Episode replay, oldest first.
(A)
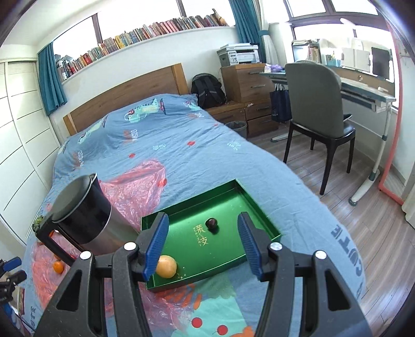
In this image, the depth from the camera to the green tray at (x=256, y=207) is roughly 36.9 centimeters.
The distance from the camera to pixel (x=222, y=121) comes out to 159.3 centimeters.
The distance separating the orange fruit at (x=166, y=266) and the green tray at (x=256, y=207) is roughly 24.6 centimeters.
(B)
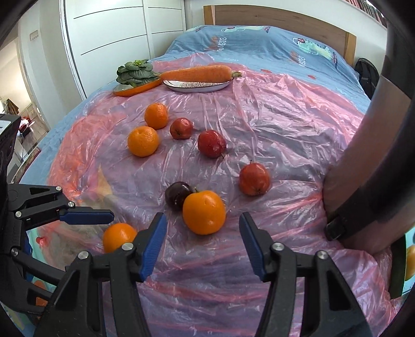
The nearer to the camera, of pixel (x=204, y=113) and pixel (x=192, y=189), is pixel (x=192, y=189).
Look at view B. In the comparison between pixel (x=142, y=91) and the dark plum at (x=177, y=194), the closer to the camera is the dark plum at (x=177, y=194).
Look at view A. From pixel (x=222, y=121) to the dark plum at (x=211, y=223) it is 141.1 centimeters.
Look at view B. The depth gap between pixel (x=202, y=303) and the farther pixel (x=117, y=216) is 5.8 centimeters.
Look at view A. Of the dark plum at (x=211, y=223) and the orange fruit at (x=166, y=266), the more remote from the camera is the dark plum.
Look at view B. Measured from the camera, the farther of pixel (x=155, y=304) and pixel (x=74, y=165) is pixel (x=74, y=165).
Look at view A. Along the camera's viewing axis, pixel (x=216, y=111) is 152.8 centimeters out.
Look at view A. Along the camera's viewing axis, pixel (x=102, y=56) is 115.7 centimeters out.
